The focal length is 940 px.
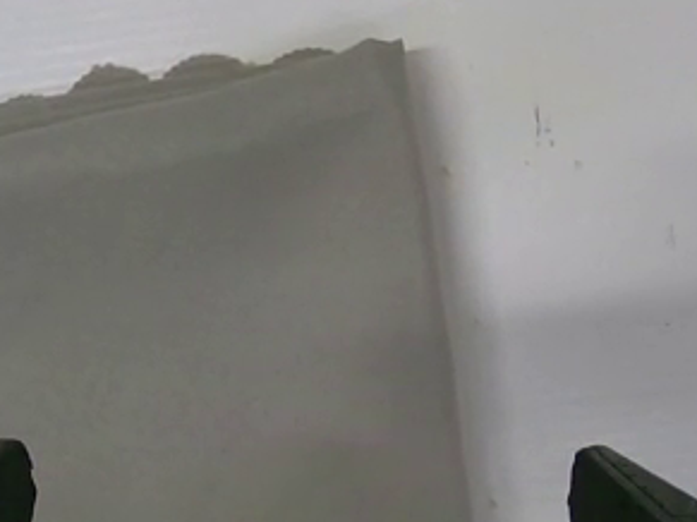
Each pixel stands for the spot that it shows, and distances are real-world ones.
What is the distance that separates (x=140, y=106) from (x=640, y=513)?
8.71 inches

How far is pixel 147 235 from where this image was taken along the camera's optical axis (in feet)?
0.991

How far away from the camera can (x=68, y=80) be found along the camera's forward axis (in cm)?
31.7

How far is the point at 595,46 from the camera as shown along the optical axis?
30.6cm

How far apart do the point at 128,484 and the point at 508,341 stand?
13.5 centimetres

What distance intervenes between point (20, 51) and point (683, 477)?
0.854ft

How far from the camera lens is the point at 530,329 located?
12.07 inches

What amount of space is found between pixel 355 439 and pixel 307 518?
0.031m

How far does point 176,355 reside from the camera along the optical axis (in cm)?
30.5

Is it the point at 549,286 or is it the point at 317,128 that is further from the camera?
the point at 549,286

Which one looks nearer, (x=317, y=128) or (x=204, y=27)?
(x=317, y=128)

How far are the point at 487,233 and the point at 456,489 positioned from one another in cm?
8.3

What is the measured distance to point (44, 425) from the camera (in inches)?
12.17

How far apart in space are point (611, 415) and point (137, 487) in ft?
0.518

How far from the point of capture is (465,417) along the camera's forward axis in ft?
1.008

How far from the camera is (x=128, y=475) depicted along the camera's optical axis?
0.307m

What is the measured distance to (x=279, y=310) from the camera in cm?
30.0

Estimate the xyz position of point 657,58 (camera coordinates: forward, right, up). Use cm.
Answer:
(30.5, 9.8, 6.4)

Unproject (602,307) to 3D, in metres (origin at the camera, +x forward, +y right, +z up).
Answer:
(0.305, 0.082, -0.015)

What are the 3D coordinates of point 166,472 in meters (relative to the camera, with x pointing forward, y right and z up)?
(0.306, -0.060, -0.070)
